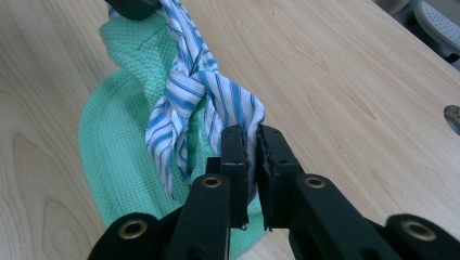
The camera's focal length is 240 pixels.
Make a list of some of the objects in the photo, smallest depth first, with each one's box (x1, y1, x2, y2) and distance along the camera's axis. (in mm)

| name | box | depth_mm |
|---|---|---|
| green waffle towel | [79, 14, 264, 259] | 165 |
| gray chair | [407, 0, 460, 63] | 1315 |

